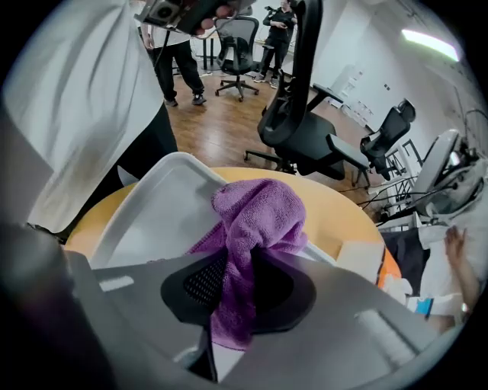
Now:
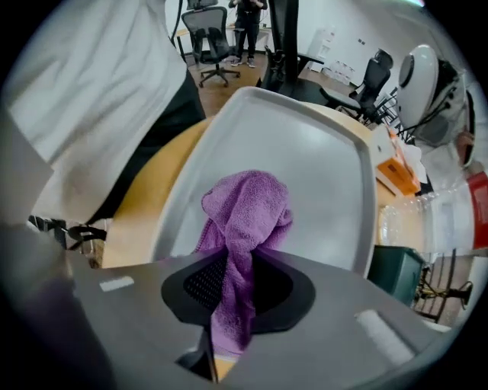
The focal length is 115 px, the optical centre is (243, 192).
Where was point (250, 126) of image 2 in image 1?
[158, 220]
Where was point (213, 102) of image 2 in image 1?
[223, 114]
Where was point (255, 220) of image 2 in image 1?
moved
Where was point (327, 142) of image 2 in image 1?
hidden
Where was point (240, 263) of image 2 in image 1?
on the gripper
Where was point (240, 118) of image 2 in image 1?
[152, 203]
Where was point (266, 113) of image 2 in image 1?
[188, 201]
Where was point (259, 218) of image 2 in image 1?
moved
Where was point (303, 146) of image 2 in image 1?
hidden
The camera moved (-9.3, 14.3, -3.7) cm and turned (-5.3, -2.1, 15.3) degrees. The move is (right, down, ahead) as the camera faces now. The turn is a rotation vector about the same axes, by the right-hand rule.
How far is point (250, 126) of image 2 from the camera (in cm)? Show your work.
In image 1: (158, 220)
Lens distortion: too large to triangulate
Depth: about 15.7 cm
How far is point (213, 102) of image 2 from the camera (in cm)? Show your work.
In image 1: (223, 114)
Lens distortion: too large to triangulate
Depth: about 113.9 cm
